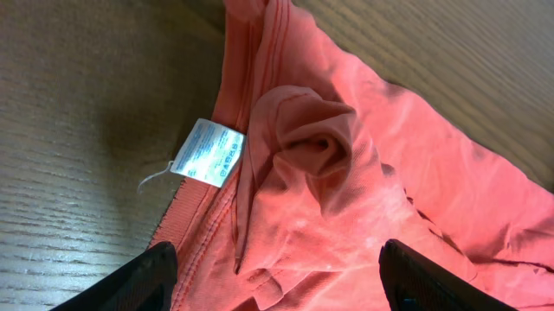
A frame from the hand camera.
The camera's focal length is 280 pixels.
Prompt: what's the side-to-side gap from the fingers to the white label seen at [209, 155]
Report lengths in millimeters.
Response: 36 millimeters to the left.

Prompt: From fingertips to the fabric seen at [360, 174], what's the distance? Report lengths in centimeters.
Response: 7 centimeters in a straight line.

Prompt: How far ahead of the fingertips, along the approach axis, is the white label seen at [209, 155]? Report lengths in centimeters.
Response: Roughly 6 centimeters ahead of the tips.

